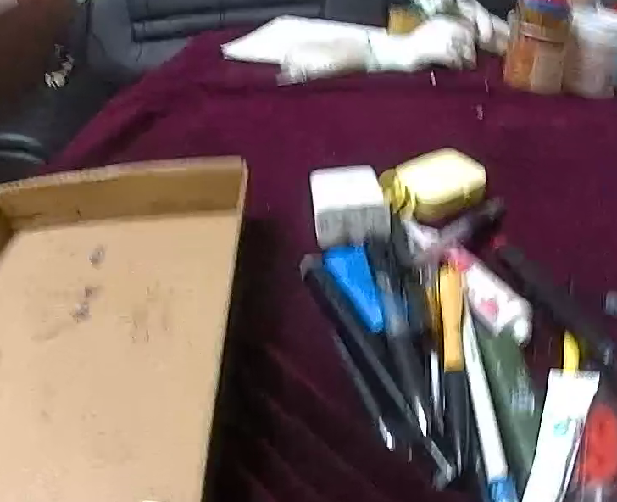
Input: Estimate the distance between the camera and pixel (596, 433). Report lengths in millimeters. Answer in a sentence.
Output: I'd estimate 199 mm.
Input: If I'm looking through this camera, how far away is pixel (263, 21) in millimeters? Tell me briefly.
Output: About 1534 mm from the camera.
Input: what's the real distance pixel (96, 25) to pixel (596, 433)
Report lengths in millimeters. Tell me briefly.
Output: About 1814 mm.
